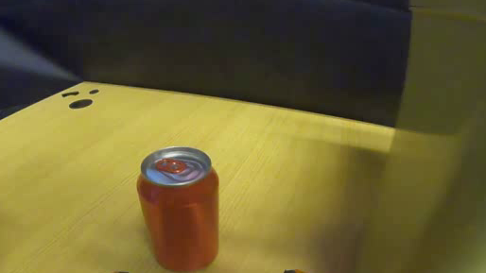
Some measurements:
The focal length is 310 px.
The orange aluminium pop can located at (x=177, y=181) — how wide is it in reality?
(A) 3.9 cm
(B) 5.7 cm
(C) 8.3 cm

(B) 5.7 cm

